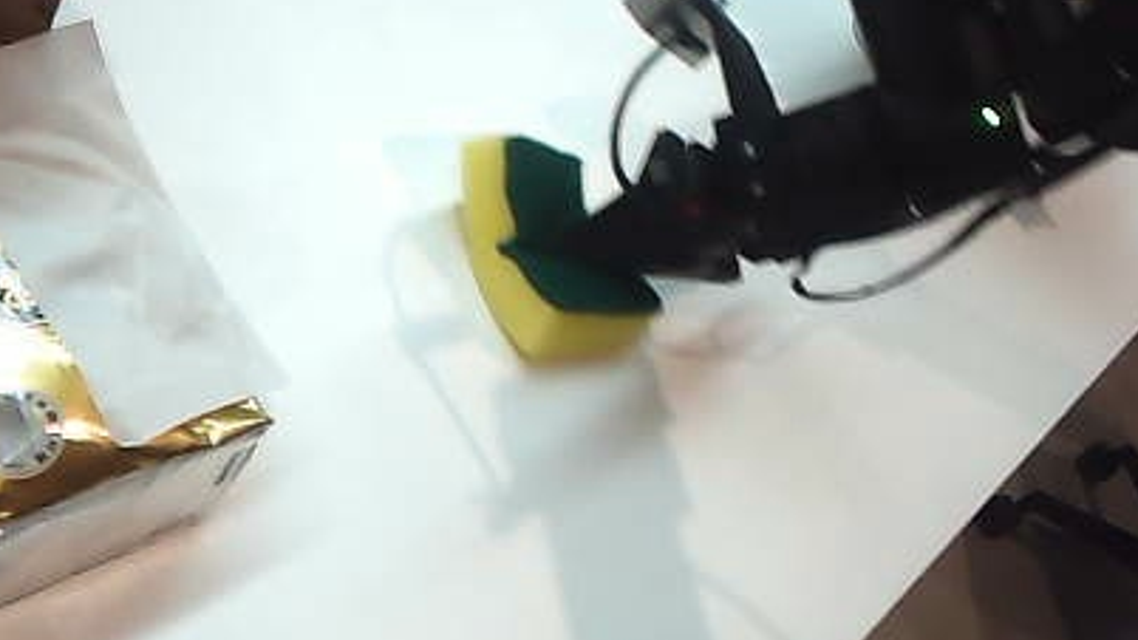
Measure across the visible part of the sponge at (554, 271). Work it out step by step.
True size ≈ 10.9 cm
Endpoints: (478, 140), (603, 355)
Size in pixels = √((603 - 478)² + (355 - 140)²) = 249 px
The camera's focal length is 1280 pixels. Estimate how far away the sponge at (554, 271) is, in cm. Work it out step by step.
Depth = focal length × true size / size in pixels = 1280 × 10.9 / 249 = 56.0 cm
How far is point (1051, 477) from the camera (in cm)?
240.1
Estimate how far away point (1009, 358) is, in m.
0.78
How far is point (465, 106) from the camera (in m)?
0.62
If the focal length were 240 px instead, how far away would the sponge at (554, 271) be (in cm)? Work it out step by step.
Depth = focal length × true size / size in pixels = 240 × 10.9 / 249 = 10.5 cm
